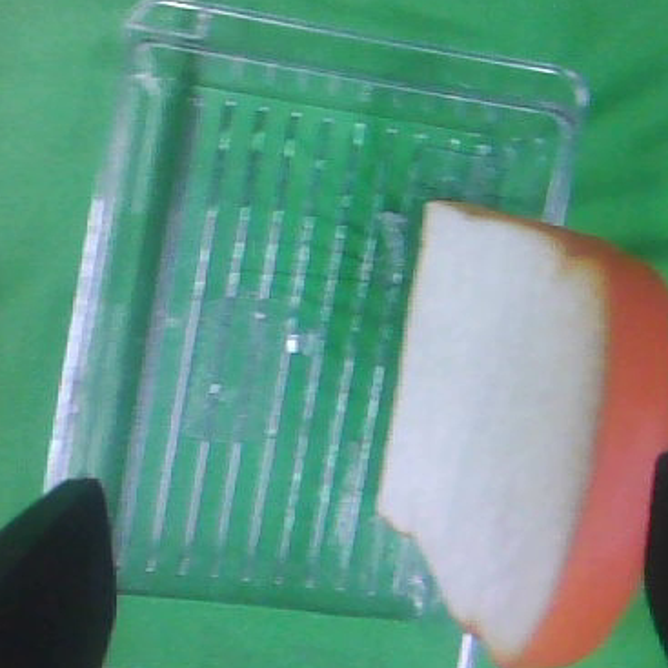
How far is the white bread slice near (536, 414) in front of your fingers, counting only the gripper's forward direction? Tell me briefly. Estimated 10.1 centimeters.
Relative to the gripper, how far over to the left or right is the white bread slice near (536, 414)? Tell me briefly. 4.5 centimeters to the right, approximately.
